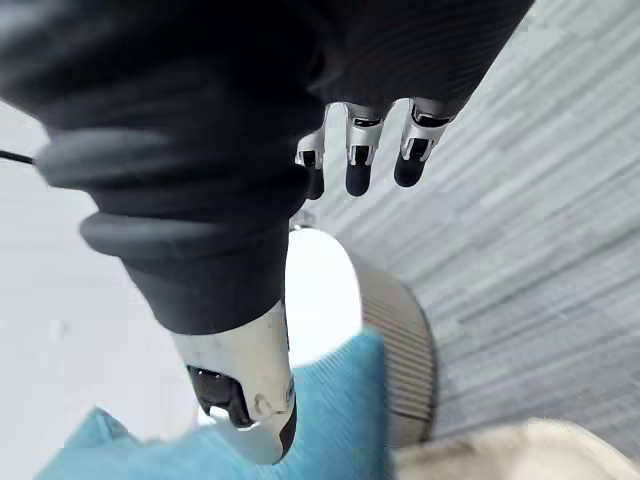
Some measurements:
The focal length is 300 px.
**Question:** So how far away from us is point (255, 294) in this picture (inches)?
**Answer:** 2.6 in

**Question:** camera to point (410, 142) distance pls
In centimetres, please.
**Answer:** 15.2 cm

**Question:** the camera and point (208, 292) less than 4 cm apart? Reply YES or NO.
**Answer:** NO

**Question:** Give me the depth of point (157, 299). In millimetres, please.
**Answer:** 62 mm

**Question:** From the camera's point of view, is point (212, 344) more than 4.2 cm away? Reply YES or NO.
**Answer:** YES

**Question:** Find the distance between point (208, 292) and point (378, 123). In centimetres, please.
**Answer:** 13.2 cm

